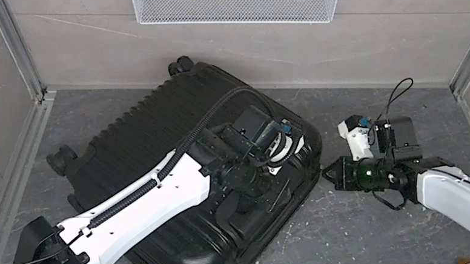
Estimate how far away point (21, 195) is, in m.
1.03
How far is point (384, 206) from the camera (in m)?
0.83
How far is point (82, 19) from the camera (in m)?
1.10
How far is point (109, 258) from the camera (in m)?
0.47
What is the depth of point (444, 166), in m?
0.68
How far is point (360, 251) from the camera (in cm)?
92.8
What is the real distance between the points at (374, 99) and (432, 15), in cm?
25.5
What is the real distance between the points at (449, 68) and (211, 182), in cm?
95.7
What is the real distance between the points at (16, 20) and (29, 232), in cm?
81.0
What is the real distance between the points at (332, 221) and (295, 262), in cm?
12.8
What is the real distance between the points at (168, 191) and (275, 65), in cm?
77.4
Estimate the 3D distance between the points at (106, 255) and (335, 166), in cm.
55.9
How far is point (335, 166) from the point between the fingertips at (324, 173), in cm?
4.6
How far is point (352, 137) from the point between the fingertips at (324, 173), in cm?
11.1
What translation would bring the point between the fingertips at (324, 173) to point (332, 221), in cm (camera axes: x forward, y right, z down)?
3.3, 2.5, 10.9
